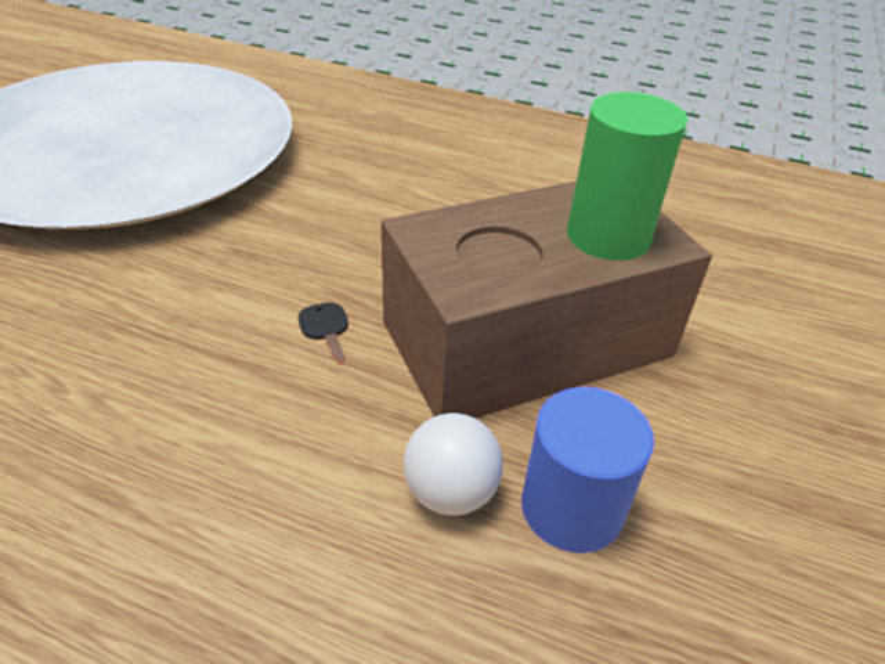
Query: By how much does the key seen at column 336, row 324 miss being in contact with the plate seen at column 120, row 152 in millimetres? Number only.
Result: 101
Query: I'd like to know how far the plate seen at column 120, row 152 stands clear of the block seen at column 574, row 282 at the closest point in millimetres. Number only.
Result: 135
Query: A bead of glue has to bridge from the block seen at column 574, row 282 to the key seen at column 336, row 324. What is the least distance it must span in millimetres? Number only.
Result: 18
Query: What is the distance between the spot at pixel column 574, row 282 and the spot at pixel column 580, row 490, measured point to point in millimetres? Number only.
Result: 91
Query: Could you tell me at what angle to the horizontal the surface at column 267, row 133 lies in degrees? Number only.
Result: 33
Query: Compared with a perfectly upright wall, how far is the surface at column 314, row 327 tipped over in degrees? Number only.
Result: 89
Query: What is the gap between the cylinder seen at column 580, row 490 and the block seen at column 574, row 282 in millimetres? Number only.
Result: 37
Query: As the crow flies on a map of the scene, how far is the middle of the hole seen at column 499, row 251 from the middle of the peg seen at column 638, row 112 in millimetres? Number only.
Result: 54
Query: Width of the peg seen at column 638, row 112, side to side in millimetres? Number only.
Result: 39
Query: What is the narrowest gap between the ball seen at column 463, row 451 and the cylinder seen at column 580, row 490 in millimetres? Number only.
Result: 10
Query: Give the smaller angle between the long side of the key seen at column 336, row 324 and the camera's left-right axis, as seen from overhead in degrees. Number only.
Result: 68
